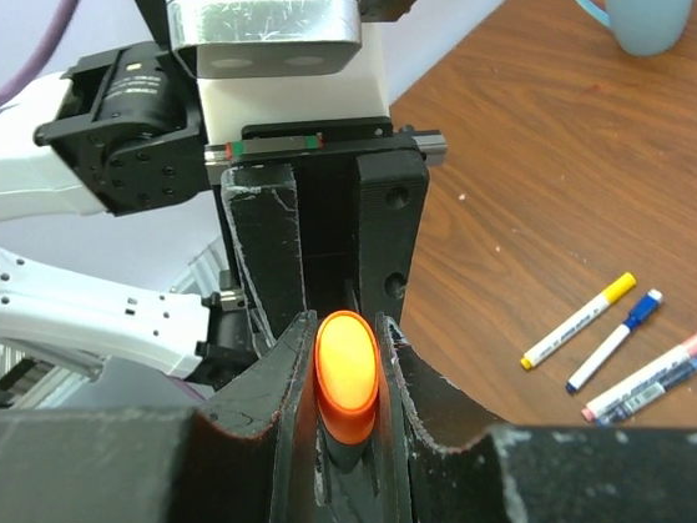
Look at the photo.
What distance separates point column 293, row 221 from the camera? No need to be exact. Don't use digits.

One hundred forty-one millimetres

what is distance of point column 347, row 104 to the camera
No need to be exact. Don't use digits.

One hundred forty-seven millimetres

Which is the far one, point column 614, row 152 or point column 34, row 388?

Point column 34, row 388

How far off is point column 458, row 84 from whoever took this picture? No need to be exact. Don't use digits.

Six hundred fifty-five millimetres

